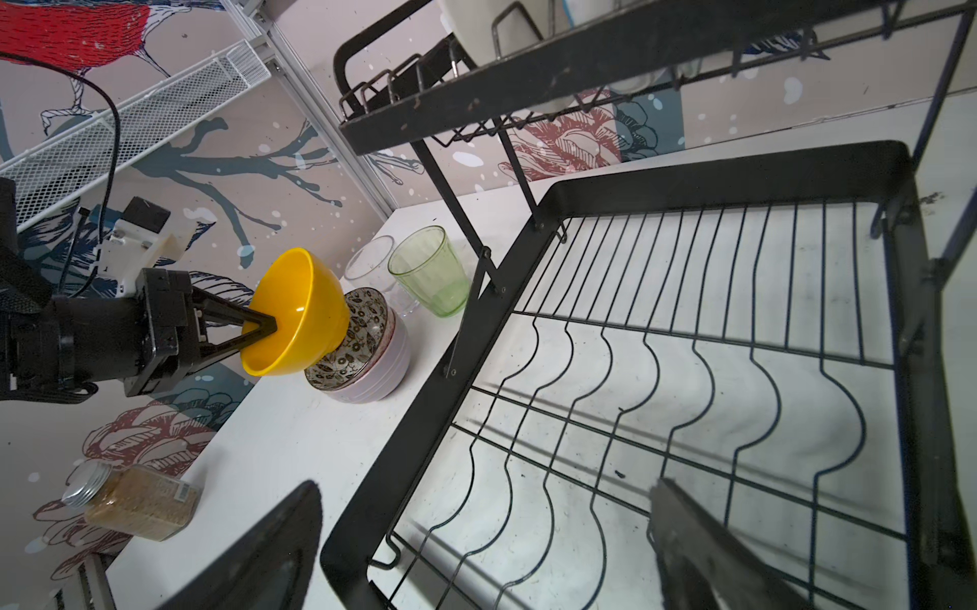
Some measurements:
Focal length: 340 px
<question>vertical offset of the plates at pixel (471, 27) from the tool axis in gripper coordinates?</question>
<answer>up 116mm</answer>
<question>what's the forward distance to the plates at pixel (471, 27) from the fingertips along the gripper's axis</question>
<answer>101mm</answer>
